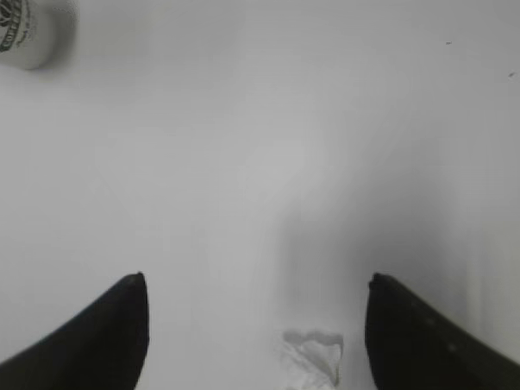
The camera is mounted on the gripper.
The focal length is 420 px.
How far is the white cup @ (17, 30) from me, looking through this camera in m? -> 0.339 metres
Aligning with the white cup @ (17, 30). Lateral correction? Vertical correction in m? -> 0.187 metres to the left, 0.076 metres up
